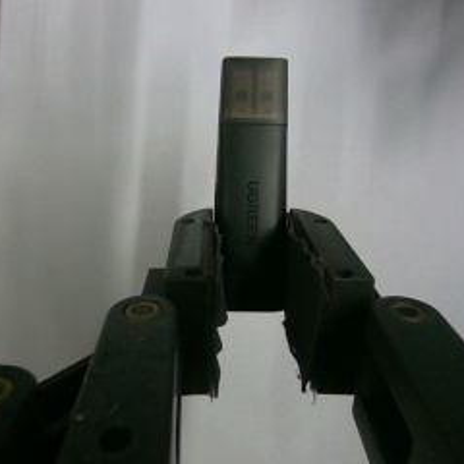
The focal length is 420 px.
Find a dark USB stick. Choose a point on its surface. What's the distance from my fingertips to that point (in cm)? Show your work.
Where the fingertips would meet: pixel (246, 260), depth ≈ 11.4 cm
Dark USB stick: pixel (252, 155), depth ≈ 9.0 cm
Ahead = object depth - fingertip depth = 9.0 - 11.4 = -2.4 cm
Right of the fingertips ≈ -0.1 cm
Down from the fingertips ≈ -2.4 cm
Total distance = √(ahead² + right² + down²) = √((-2.4)² + (-0.1)² + (-2.4)²) = 3.4 cm
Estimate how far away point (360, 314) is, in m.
0.069
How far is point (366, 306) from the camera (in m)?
0.069
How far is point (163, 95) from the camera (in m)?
0.190
